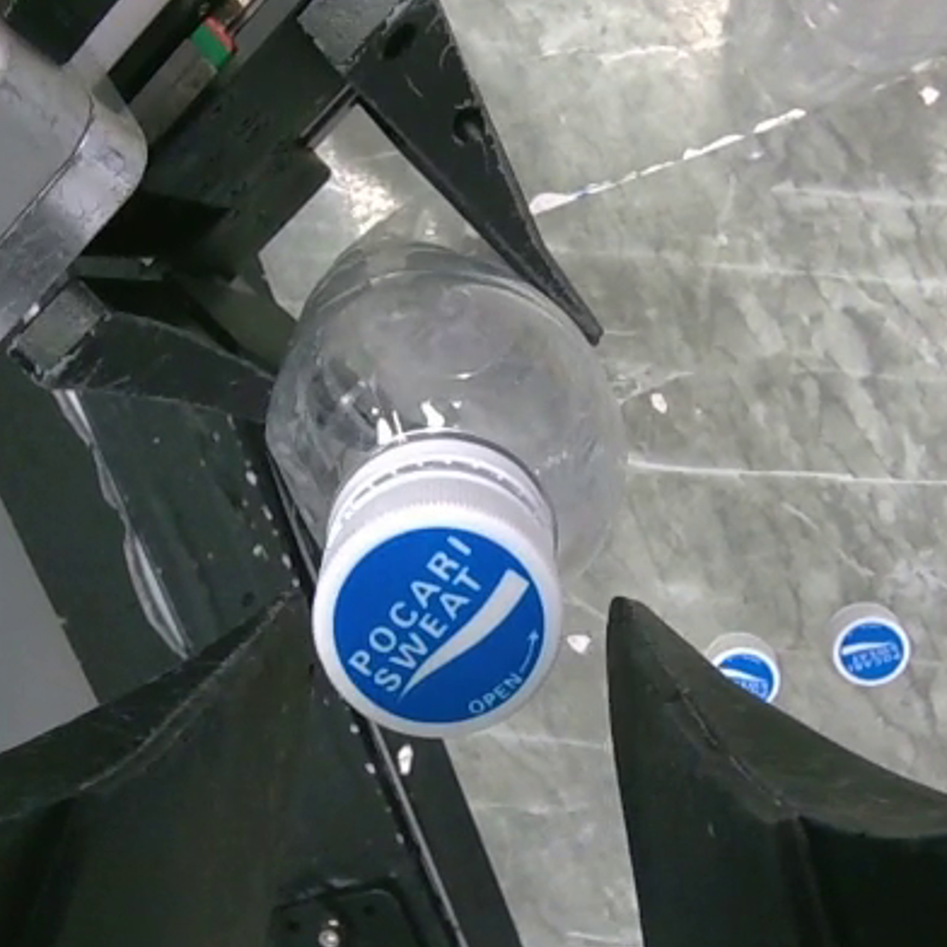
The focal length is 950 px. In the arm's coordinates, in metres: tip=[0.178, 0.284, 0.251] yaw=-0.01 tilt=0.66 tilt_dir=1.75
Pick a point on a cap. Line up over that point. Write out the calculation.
Cap: at (436, 619)
Going straight down, the gripper lands at: (454, 622)
Error right in the image ≈ 0.005 m
Error up in the image ≈ 0.015 m
Image right, in the arm's axes = (cos(yaw), sin(yaw)) = (cos(-0.01), sin(-0.01)) = (1.000, -0.010)
Image up, in the arm's axes = (-sin(yaw), cos(yaw)) = (0.010, 1.000)
Move = error right · image right + error up · image up = 0.005 · (1.000, -0.010) + 0.015 · (0.010, 1.000) = (0.005, 0.015) m
Goal = tip + move = (0.178, 0.284) + (0.005, 0.015) = (0.183, 0.299) m
Distance to move = √(0.005² + 0.015²) = 0.016 m
Already lined up (within 0.02 m)? 0.016 < 0.02, so yes
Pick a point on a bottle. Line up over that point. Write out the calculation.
Bottle: at (448, 448)
Going straight down, the gripper lands at: (454, 622)
Error right in the image ≈ 0.003 m
Error up in the image ≈ 0.031 m
Image right, in the arm's axes = (cos(yaw), sin(yaw)) = (cos(-0.01), sin(-0.01)) = (1.000, -0.010)
Image up, in the arm's axes = (-sin(yaw), cos(yaw)) = (0.010, 1.000)
Move = error right · image right + error up · image up = 0.003 · (1.000, -0.010) + 0.031 · (0.010, 1.000) = (0.003, 0.031) m
Goal = tip + move = (0.178, 0.284) + (0.003, 0.031) = (0.181, 0.315) m
Distance to move = √(0.003² + 0.031²) = 0.031 m
Already lined up (within 0.02 m)? 0.031 ≥ 0.02, so no
